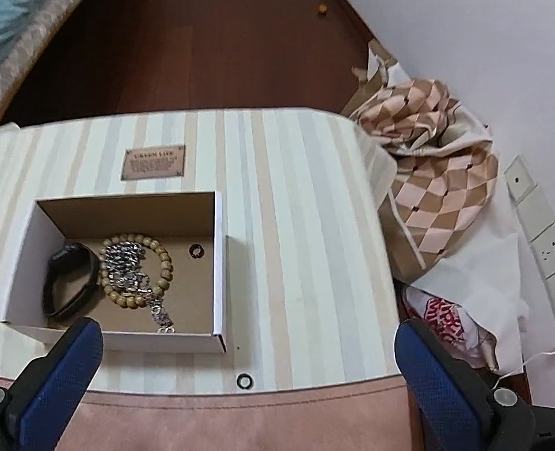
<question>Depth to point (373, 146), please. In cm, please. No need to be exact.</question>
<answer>about 49 cm</answer>
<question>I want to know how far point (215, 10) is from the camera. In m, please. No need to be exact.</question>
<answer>about 1.49 m</answer>
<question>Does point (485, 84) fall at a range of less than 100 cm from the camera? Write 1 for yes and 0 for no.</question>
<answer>1</answer>
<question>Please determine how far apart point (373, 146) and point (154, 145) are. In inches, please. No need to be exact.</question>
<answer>about 12 in</answer>
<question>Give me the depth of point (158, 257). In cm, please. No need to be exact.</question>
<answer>about 33 cm</answer>
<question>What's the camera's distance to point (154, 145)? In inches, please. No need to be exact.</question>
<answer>about 16 in</answer>
